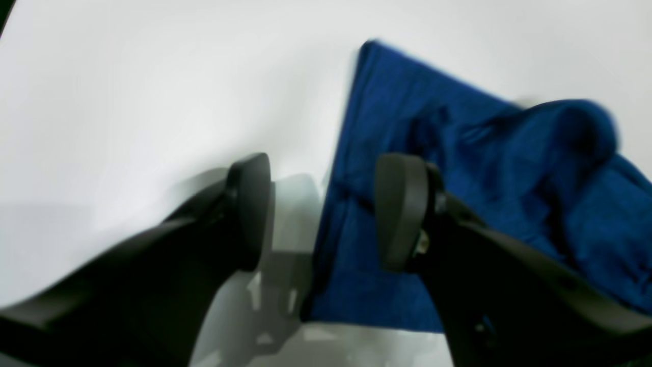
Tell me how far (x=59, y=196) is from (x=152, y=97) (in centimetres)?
5.7

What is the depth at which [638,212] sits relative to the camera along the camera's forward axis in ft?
0.752

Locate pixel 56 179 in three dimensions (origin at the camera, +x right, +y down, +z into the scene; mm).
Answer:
(-116, -3, 115)

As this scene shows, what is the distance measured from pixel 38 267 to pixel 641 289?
0.398 m

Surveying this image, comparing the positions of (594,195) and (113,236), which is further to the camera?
(594,195)

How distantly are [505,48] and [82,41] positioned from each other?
0.766 ft

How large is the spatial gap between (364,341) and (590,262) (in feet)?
0.611

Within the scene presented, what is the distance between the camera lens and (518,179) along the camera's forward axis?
0.630ft

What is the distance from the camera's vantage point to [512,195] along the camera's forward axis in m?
0.191

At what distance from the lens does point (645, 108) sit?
24.8cm

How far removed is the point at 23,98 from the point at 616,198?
37.7 centimetres

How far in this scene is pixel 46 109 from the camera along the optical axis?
11.1 centimetres

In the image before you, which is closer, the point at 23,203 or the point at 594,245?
the point at 23,203

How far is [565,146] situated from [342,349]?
213 millimetres

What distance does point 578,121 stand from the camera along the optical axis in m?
0.194

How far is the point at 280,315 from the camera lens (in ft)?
0.510

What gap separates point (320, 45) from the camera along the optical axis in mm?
144

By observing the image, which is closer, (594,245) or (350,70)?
(350,70)

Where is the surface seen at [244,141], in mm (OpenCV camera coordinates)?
(-43, -22, 138)

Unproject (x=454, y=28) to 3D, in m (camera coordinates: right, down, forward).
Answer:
(0.076, -0.097, 0.170)

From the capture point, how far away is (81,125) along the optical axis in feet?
0.378
